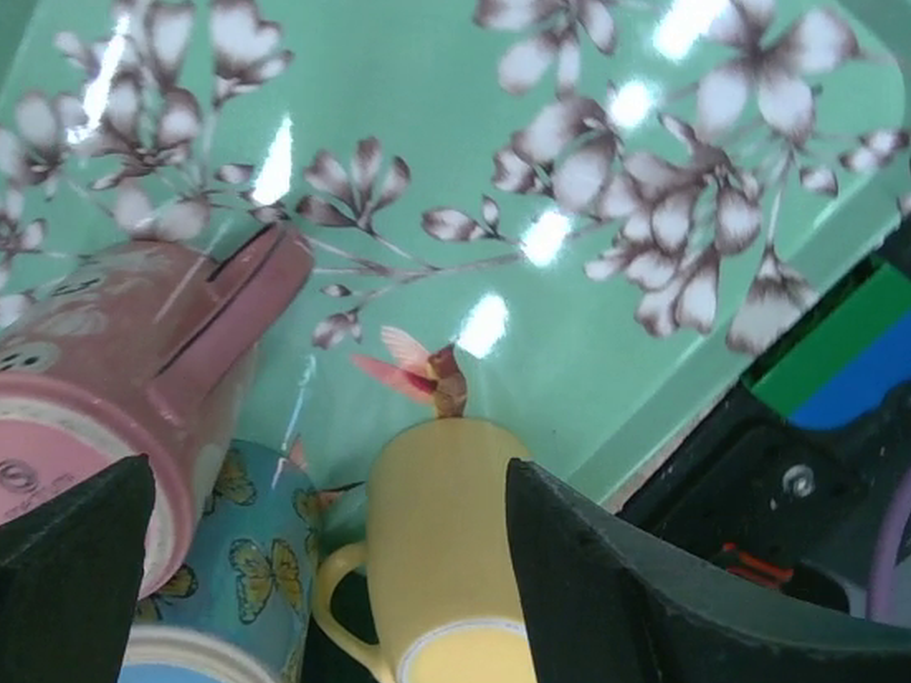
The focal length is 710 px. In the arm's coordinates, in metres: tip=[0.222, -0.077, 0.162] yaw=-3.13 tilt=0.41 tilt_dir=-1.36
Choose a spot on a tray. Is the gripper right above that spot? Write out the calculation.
Tray: at (647, 53)
Going straight down, the gripper lands at: (375, 258)
Offset right in the picture ≈ 0.094 m
Offset up in the picture ≈ 0.077 m
Picture right, in the arm's axes = (cos(yaw), sin(yaw)) = (cos(-3.13), sin(-3.13)) = (-1.000, -0.012)
Picture up, in the arm's axes = (-sin(yaw), cos(yaw)) = (0.012, -1.000)
Move = offset right × picture right + offset up × picture up = 0.094 × (-1.000, -0.012) + 0.077 × (0.012, -1.000) = (-0.093, -0.078) m
New position = tip + move = (0.222, -0.077) + (-0.093, -0.078) = (0.129, -0.155) m
Distance to move = √((-0.093)² + (-0.078)²) = 0.121 m
Lined up (within 0.02 m)? 0.121 ≥ 0.02, so no
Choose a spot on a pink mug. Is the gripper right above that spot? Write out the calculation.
Pink mug: at (93, 401)
Going straight down, the gripper lands at: (375, 258)
Offset right in the picture ≈ -0.066 m
Offset up in the picture ≈ -0.005 m
Picture right, in the arm's axes = (cos(yaw), sin(yaw)) = (cos(-3.13), sin(-3.13)) = (-1.000, -0.012)
Picture up, in the arm's axes = (-sin(yaw), cos(yaw)) = (0.012, -1.000)
Move = offset right × picture right + offset up × picture up = -0.066 × (-1.000, -0.012) + (-0.005) × (0.012, -1.000) = (0.066, 0.006) m
New position = tip + move = (0.222, -0.077) + (0.066, 0.006) = (0.288, -0.071) m
Distance to move = √(0.066² + 0.006²) = 0.066 m
Lined up (within 0.02 m)? 0.066 ≥ 0.02, so no
